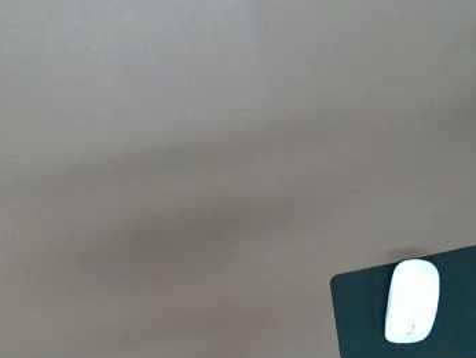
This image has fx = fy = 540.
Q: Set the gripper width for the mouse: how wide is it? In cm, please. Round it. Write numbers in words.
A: Six centimetres.
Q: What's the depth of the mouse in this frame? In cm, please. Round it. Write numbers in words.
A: Sixty-four centimetres.
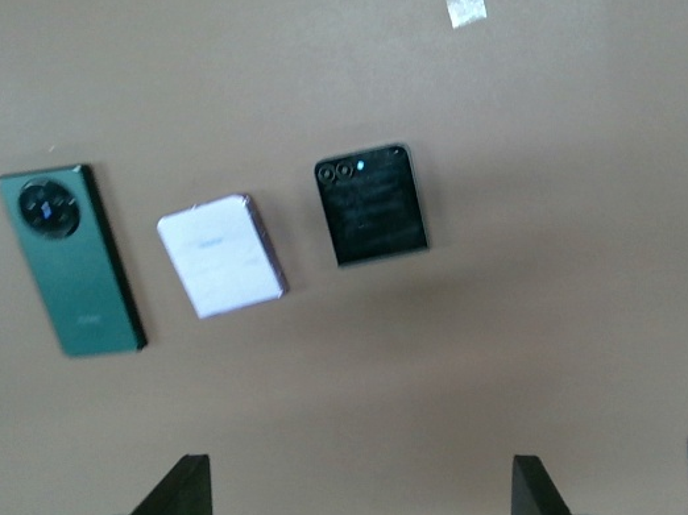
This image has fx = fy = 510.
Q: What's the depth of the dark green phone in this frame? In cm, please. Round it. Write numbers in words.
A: Thirty-nine centimetres.
